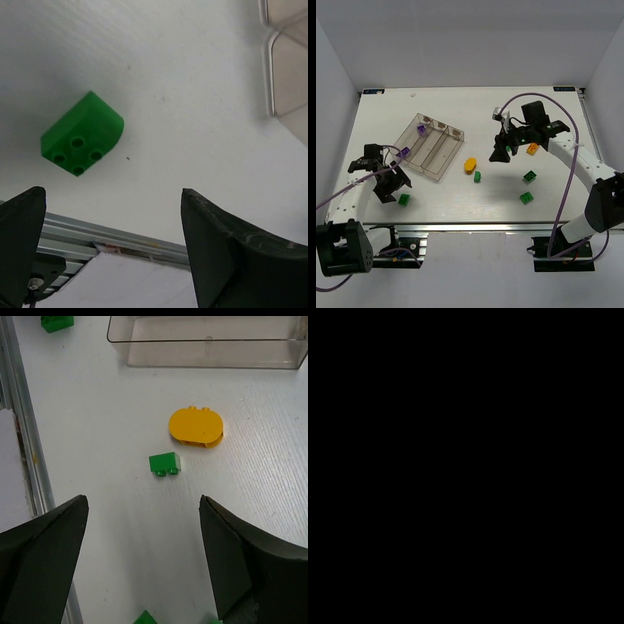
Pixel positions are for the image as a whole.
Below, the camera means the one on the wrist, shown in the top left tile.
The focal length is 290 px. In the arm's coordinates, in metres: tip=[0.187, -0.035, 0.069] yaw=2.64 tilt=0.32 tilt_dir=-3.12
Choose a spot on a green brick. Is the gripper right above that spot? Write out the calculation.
Green brick: at (83, 134)
Spot straight below the gripper: (96, 149)
Gap right in the image ~ -0.008 m
Gap up in the image ~ 0.012 m
Image right, in the arm's axes = (cos(yaw), sin(yaw)) = (cos(2.64), sin(2.64)) = (-0.877, 0.481)
Image up, in the arm's axes = (-sin(yaw), cos(yaw)) = (-0.481, -0.877)
Move = gap right * image right + gap up * image up = -0.008 * (-0.877, 0.481) + 0.012 * (-0.481, -0.877) = (0.001, -0.014) m
Goal = tip + move = (0.187, -0.035) + (0.001, -0.014) = (0.188, -0.049) m
Distance to move = sqrt(0.001**2 + (-0.014)**2) = 0.014 m
Lined up (within 0.02 m)? 0.014 < 0.02, so yes
